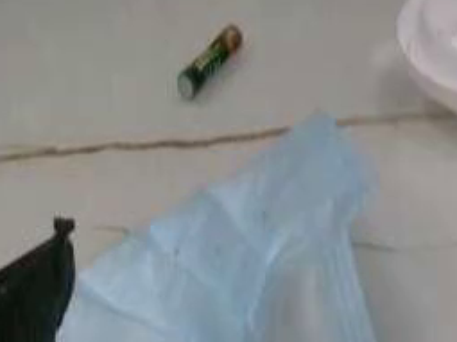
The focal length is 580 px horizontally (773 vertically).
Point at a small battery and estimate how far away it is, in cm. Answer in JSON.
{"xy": [223, 47], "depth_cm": 27.2}
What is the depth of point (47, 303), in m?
0.104
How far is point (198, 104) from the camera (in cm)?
25.4
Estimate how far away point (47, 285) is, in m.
0.105
